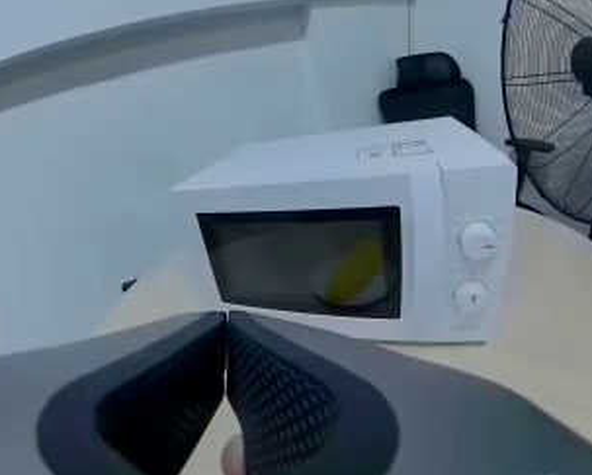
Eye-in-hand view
[request] Which one's nearer, the spot at pixel (370, 239) or the spot at pixel (210, 63)? Return JSON.
[reply] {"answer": "spot at pixel (370, 239)"}
[request] Give the depth of the spot at pixel (251, 122) relative to the camera. In mm, please. Roughly is fine. Return JSON.
[reply] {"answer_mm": 1224}
[request] Depth estimate for the spot at pixel (321, 186), please. In mm, please. Roughly is fine. Return JSON.
[reply] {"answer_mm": 335}
